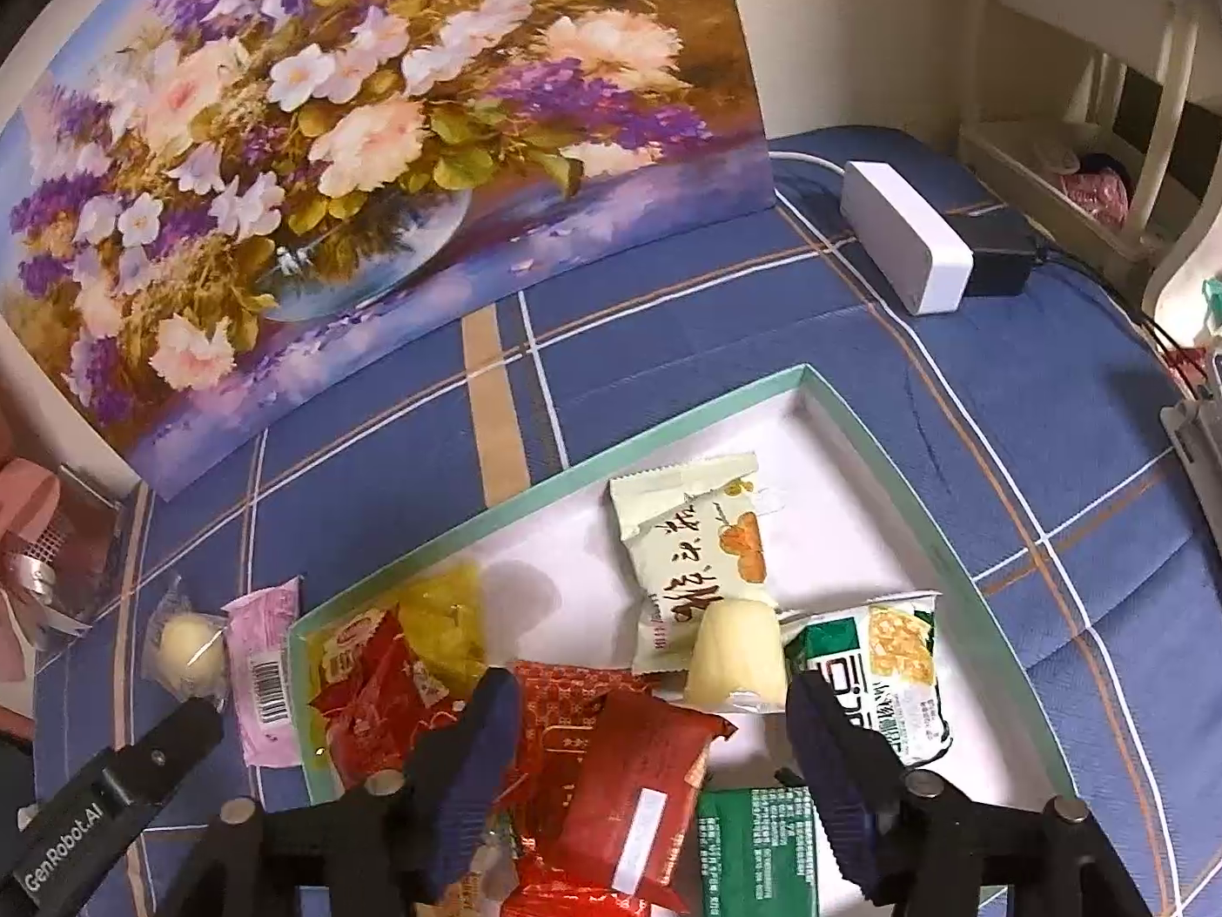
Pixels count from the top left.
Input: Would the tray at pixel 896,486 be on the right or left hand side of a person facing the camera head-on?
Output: left
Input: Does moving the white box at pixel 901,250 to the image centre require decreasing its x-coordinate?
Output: yes
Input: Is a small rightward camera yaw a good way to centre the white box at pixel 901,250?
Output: yes
